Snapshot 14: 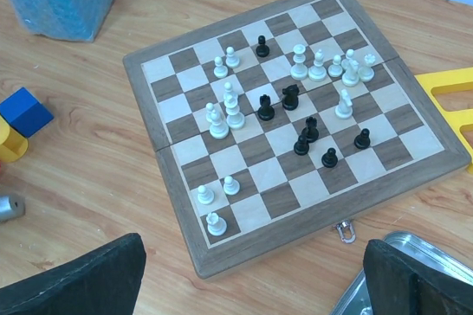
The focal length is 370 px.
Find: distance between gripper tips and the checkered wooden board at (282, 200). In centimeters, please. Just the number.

21.0

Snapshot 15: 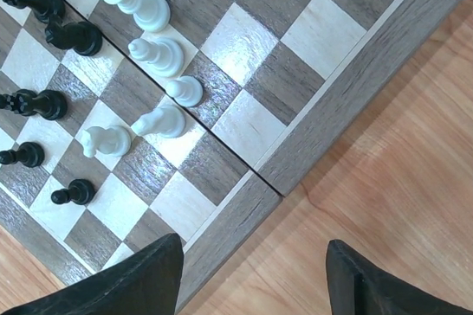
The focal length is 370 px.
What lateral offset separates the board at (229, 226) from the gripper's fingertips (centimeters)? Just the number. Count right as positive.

-1.6

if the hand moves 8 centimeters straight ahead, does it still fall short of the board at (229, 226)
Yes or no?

No

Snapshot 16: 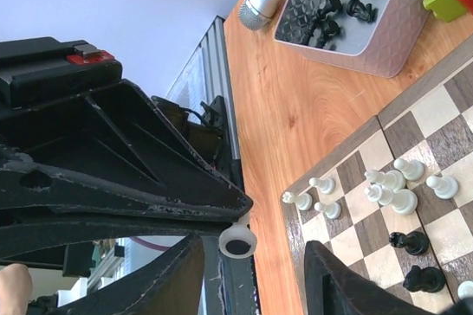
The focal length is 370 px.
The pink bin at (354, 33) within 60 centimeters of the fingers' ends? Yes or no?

Yes

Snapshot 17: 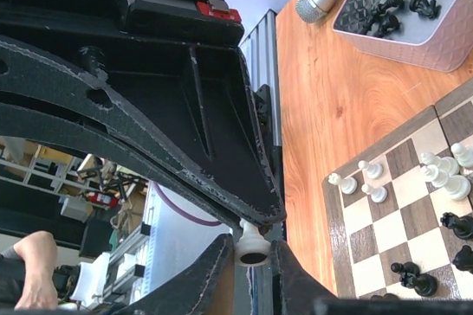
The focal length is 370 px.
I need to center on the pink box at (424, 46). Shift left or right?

right

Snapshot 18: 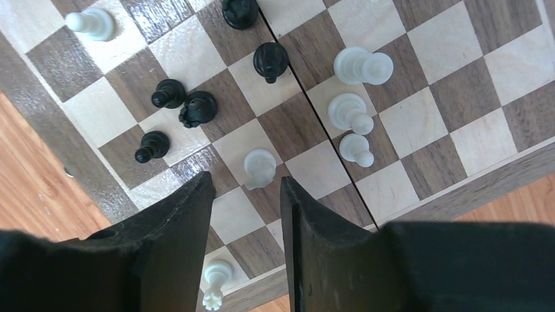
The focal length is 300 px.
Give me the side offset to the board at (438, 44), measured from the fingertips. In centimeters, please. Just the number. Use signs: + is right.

+9.8

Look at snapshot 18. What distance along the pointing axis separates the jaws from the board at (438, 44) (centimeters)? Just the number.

5.4

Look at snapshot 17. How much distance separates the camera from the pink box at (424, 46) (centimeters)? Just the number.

33.1

